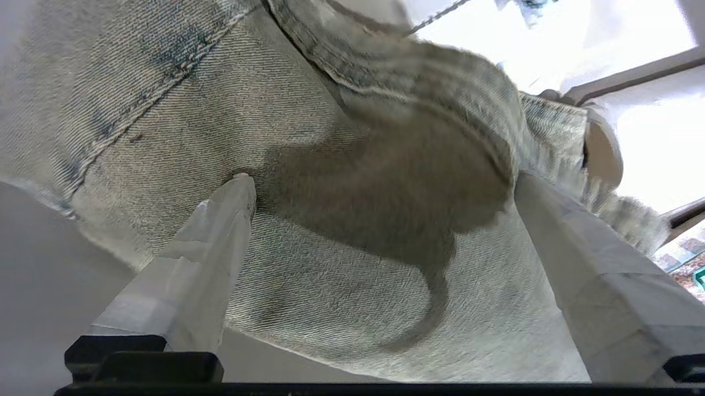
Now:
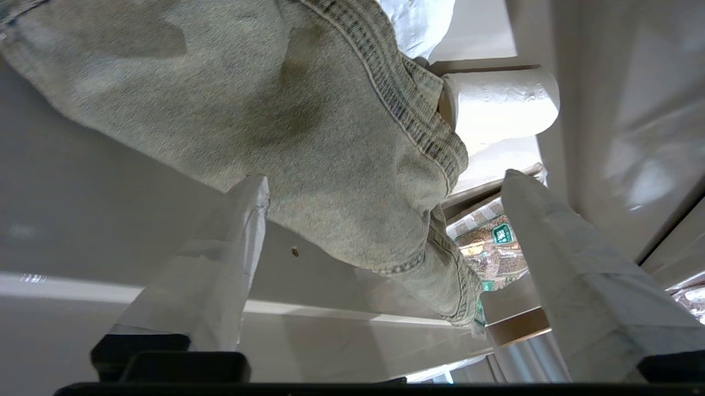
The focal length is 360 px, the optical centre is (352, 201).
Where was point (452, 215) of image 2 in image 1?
hidden
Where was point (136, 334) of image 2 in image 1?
on the gripper
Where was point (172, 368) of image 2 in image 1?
on the gripper
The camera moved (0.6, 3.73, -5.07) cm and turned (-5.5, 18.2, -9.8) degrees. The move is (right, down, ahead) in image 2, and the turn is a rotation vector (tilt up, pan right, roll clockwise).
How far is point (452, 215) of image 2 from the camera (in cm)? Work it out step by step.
Same point in image 1: hidden, so can't triangulate
Depth by eye ≈ 54.2 cm
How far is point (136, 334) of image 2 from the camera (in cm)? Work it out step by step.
Same point in image 1: it moves with the camera, so can't triangulate
Depth by eye ≈ 7.7 cm
